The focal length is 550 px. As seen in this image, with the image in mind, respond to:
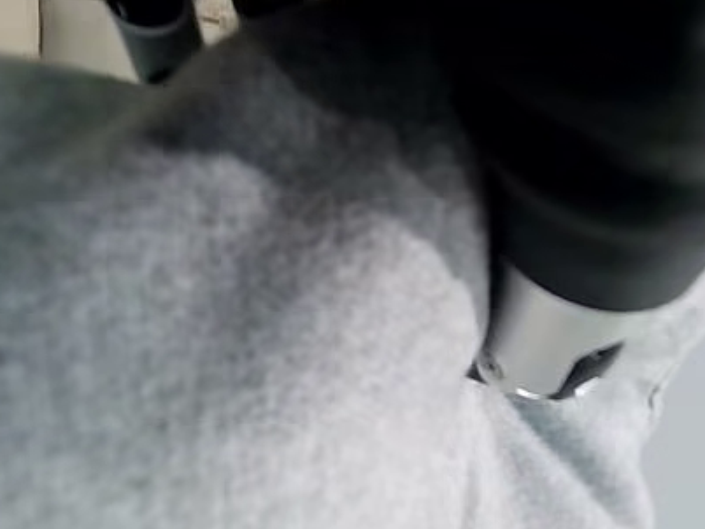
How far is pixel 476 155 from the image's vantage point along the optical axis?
87 mm

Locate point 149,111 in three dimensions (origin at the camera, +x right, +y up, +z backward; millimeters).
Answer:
(-27, 20, -74)

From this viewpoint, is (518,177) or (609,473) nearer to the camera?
(518,177)

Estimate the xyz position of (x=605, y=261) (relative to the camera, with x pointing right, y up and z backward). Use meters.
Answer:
(0.035, 0.000, -0.077)

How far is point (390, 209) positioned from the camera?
0.080 meters

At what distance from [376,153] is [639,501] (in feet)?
0.340

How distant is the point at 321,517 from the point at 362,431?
0.012 m

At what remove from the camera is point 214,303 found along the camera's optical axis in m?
0.067

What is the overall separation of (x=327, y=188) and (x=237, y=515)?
0.044 metres

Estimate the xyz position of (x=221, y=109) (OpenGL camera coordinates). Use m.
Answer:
(-0.018, 0.021, -0.076)

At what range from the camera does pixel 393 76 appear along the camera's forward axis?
3.40 inches

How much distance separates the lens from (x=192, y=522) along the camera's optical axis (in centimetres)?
5.7

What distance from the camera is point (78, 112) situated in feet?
0.235

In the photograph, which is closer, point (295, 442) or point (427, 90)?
point (295, 442)

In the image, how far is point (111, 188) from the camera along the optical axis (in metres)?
0.067

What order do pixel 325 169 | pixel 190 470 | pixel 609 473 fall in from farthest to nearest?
pixel 609 473 → pixel 325 169 → pixel 190 470

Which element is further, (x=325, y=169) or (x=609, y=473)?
(x=609, y=473)

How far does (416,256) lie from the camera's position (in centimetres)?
8.0

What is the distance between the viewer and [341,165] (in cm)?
8.0

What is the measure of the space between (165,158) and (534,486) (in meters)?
0.096

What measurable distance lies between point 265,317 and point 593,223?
0.043 m

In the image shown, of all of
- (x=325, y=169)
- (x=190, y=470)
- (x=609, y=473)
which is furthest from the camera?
(x=609, y=473)
